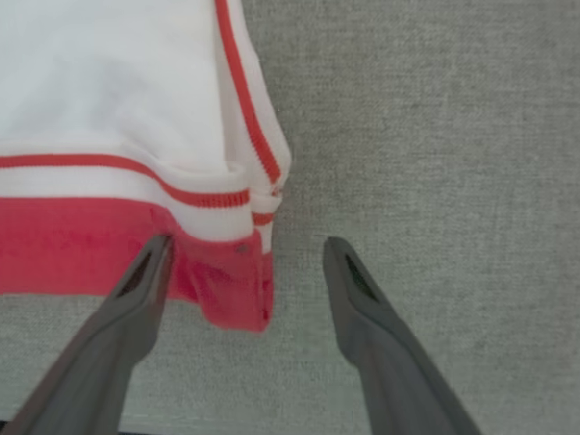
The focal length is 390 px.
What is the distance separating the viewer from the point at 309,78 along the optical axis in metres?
0.107

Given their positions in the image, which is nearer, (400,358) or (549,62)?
(400,358)

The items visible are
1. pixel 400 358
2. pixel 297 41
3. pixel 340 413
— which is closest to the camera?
pixel 400 358

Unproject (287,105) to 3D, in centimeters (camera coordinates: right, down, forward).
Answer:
(-0.1, -3.1, 10.7)

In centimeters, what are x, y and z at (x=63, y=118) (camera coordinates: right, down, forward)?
(-6.4, -2.8, 10.1)

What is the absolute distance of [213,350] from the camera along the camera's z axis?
12.3 centimetres

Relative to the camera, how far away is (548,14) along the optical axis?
10.9 centimetres

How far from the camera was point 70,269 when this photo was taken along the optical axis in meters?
0.109

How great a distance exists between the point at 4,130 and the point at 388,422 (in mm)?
118

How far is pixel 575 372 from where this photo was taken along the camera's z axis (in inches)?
4.94

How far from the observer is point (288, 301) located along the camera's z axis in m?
0.118

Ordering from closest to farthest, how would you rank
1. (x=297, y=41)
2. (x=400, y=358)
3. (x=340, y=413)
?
(x=400, y=358) < (x=297, y=41) < (x=340, y=413)

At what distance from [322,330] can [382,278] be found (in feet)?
0.080

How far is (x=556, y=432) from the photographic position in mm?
131

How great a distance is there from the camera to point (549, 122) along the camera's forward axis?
0.367 feet

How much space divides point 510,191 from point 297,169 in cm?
6.0

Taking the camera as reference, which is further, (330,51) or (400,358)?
(330,51)

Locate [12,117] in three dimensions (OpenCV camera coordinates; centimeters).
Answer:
(-7.9, -2.8, 9.9)

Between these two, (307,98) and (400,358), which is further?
(307,98)

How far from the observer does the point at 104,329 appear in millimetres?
70

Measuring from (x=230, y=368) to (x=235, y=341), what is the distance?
0.41 inches

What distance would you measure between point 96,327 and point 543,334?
0.402 feet
